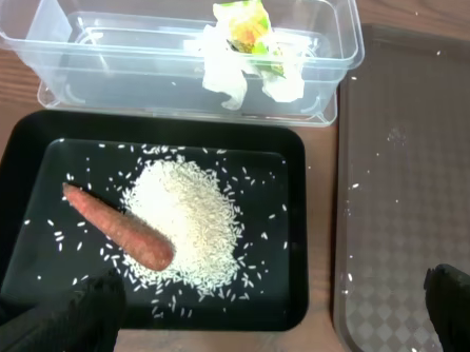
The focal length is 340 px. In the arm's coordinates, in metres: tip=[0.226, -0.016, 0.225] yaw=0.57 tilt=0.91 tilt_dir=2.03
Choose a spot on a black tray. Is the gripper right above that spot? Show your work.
Black tray: at (16, 271)
Where the gripper would land: (233, 312)
Error right in the picture ~ -0.193 m
Error up in the picture ~ 0.030 m
Picture right, in the arm's axes = (cos(yaw), sin(yaw)) = (cos(0.57), sin(0.57)) = (0.842, 0.540)
Picture up, in the arm's axes = (-sin(yaw), cos(yaw)) = (-0.540, 0.842)
Move = error right * picture right + error up * picture up = -0.193 * (0.842, 0.540) + 0.030 * (-0.540, 0.842) = (-0.179, -0.079) m
New position = tip + move = (0.226, -0.016) + (-0.179, -0.079) = (0.047, -0.095) m
Length of the move = sqrt((-0.179)**2 + (-0.079)**2) = 0.196 m
Lined up (within 0.02 m)? 0.196 >= 0.02, so no
